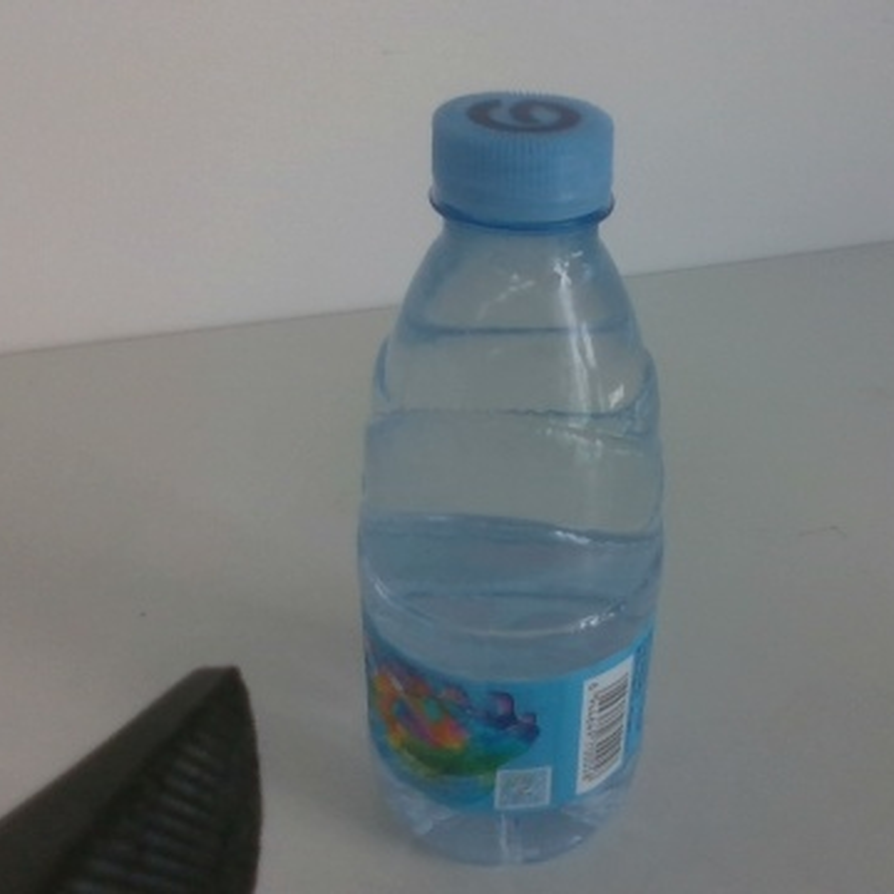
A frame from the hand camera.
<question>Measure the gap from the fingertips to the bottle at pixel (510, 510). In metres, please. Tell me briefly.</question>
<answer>Distance from the claw tips to the bottle at pixel (510, 510) is estimated at 0.116 metres.</answer>
